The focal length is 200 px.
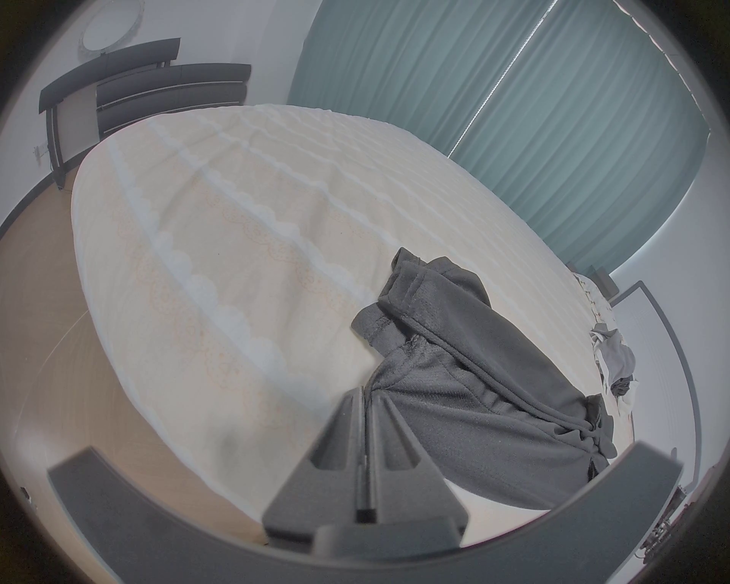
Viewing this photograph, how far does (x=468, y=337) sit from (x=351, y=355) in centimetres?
8.4

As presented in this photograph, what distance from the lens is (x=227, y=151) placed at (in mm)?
181

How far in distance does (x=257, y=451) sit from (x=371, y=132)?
769 mm

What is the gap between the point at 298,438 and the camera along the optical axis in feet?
0.268

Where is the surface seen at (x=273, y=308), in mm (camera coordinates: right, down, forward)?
(-53, 9, 111)

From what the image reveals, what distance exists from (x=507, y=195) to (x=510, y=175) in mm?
149

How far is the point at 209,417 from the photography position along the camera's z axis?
0.232 ft

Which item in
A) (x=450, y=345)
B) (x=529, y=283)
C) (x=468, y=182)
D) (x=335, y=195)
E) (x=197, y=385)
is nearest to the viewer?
(x=197, y=385)

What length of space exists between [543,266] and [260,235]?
790 millimetres

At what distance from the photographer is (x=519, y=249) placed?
447mm

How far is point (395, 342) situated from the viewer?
0.119 meters

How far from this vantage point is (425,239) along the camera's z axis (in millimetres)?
229

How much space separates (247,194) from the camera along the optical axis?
0.154 meters

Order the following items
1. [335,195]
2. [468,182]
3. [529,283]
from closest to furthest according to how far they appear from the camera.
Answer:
[335,195], [529,283], [468,182]

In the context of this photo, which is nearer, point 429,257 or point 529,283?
point 429,257

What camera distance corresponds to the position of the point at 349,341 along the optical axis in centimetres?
12.0

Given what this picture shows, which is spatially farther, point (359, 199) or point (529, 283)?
point (529, 283)

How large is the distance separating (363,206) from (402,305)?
0.464 ft

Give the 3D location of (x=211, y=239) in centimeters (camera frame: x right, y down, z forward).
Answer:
(-10.8, -3.8, 11.6)

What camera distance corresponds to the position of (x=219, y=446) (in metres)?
0.066

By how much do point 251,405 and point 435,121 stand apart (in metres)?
1.731

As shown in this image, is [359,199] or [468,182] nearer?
[359,199]

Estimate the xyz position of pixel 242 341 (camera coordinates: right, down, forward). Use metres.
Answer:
(-0.065, 0.027, 0.095)
